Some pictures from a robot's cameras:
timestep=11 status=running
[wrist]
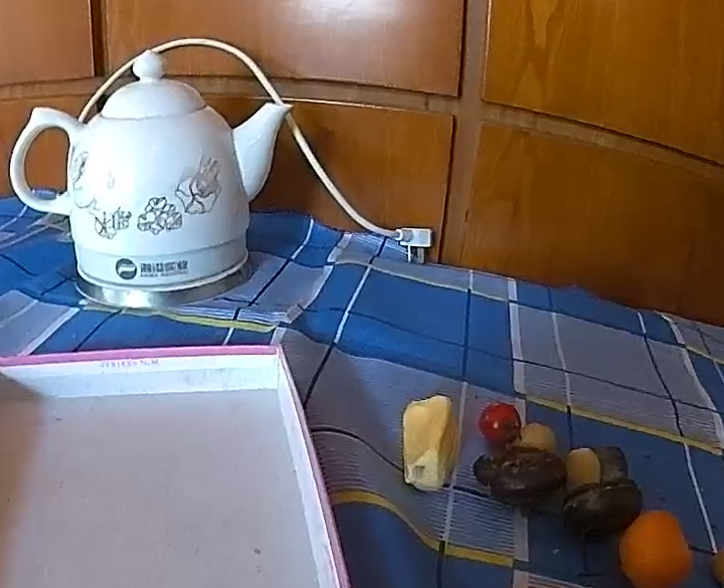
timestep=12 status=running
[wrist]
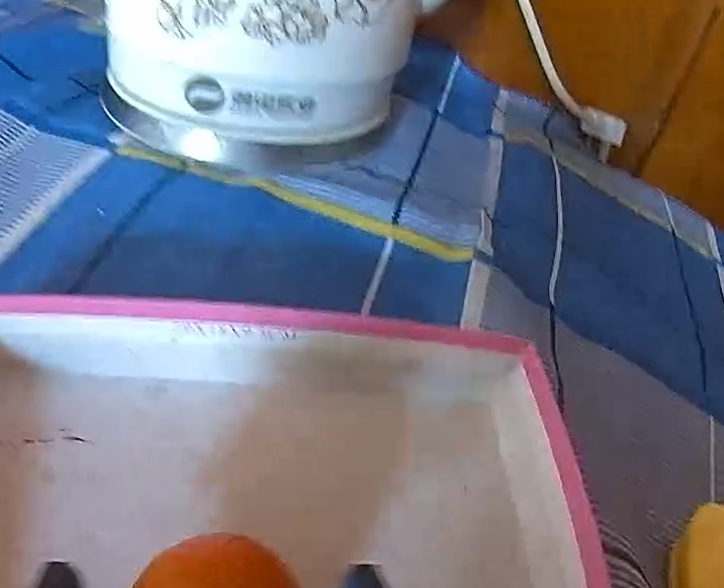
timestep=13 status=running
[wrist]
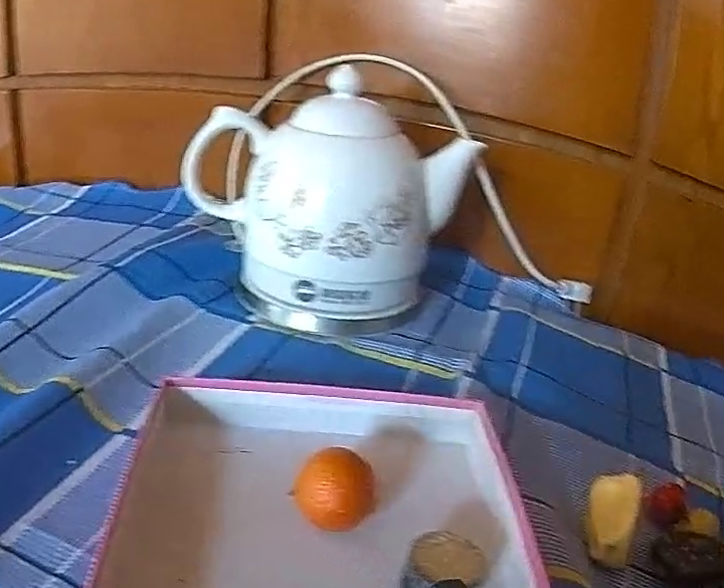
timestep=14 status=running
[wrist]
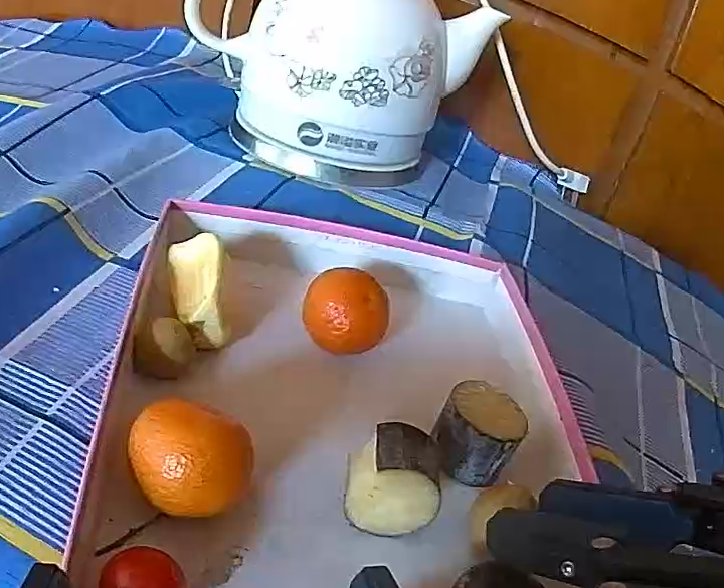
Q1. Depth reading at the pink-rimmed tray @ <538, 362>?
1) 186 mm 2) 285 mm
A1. 2

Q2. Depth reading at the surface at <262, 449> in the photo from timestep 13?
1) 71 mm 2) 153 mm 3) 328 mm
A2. 3

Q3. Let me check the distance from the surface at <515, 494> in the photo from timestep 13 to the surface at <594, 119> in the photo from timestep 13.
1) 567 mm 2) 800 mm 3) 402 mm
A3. 3

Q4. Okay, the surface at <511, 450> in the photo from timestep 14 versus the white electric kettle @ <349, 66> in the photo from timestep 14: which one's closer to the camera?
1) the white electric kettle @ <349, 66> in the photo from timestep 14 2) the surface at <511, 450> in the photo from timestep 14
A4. 2

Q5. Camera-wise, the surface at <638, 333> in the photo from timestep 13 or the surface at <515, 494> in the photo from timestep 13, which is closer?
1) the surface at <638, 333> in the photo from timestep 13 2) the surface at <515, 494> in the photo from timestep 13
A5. 2

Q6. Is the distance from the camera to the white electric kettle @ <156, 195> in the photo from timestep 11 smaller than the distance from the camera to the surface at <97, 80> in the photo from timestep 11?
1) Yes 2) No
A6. 1

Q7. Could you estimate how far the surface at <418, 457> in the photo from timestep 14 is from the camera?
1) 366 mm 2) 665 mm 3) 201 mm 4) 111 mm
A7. 3

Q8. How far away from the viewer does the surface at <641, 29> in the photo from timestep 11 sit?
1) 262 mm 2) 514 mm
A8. 2

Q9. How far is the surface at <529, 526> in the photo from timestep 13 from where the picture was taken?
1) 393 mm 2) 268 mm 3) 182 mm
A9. 2

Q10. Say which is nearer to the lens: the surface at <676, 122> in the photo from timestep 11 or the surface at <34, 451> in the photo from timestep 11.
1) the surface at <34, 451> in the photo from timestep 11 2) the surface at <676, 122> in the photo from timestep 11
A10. 1

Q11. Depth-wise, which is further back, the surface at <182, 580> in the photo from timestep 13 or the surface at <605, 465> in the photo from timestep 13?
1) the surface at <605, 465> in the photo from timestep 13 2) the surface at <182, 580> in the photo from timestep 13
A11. 1

